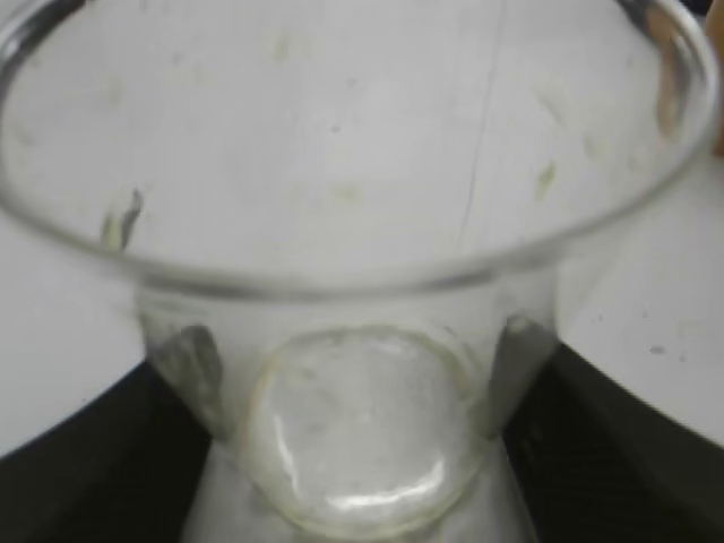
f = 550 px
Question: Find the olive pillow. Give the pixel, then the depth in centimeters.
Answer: The camera can't see the olive pillow from here.

Question: Work out how far the spot at (541, 216) is from the camera's viewpoint. Report lengths in centimeters. Round it. Tell me briefly.
Answer: 18 cm or so.

Question: distance from camera to the cup seen at (352, 226)? Report lengths in centimeters. Round it. Tell me briefly.
Answer: Close to 19 cm.

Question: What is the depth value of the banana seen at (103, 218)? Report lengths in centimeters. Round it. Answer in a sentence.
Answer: I don't see a banana.

Question: The spot at (423, 152) and the spot at (523, 83): distance? Report lengths in centimeters. Round it. Answer in a sentence.
Answer: It comes to 6 cm.

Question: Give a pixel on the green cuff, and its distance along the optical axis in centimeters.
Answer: I don't see the green cuff anywhere in the frame.

